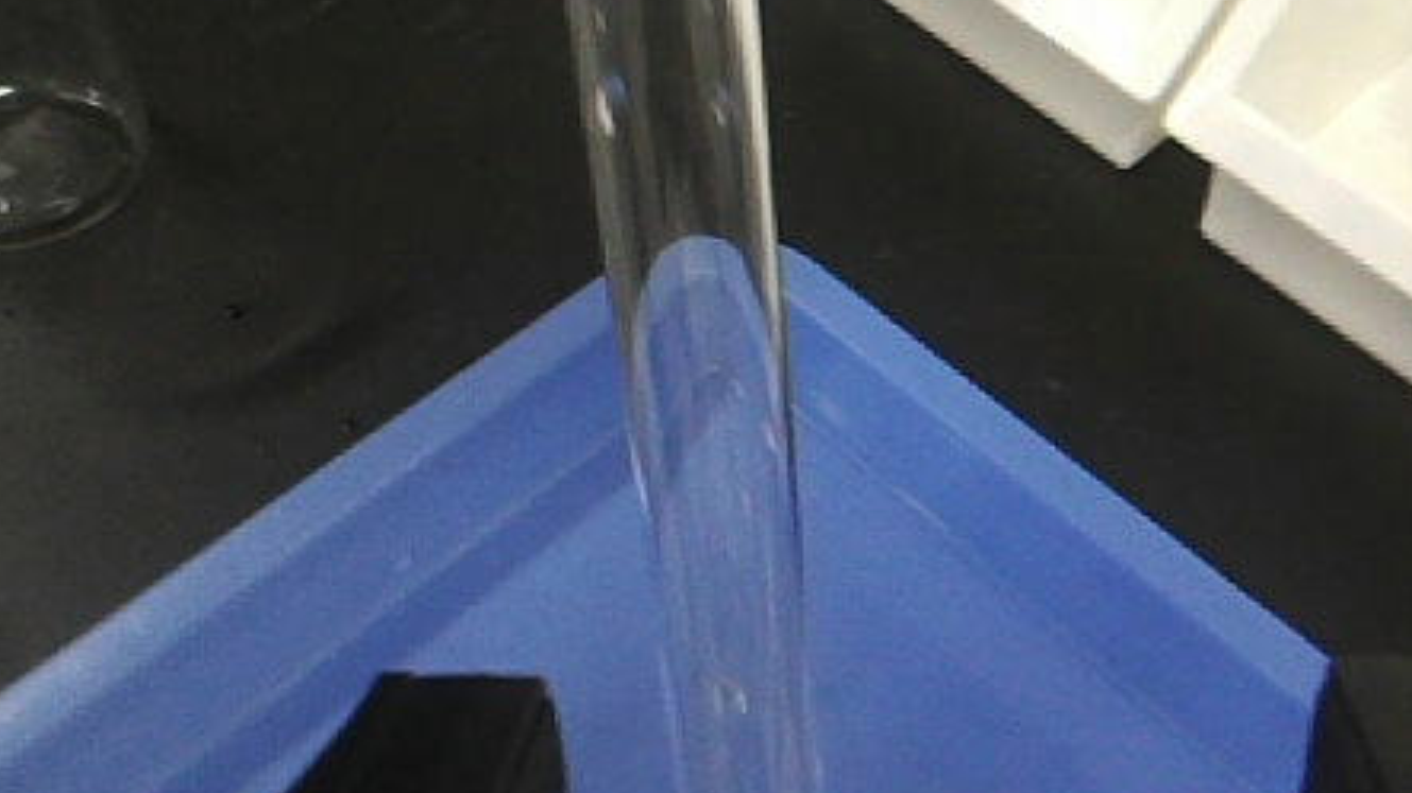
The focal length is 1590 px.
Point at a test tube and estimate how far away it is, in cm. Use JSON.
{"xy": [670, 106], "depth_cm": 16.4}
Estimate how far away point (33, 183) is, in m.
0.435
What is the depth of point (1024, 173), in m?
0.498
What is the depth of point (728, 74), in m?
0.165
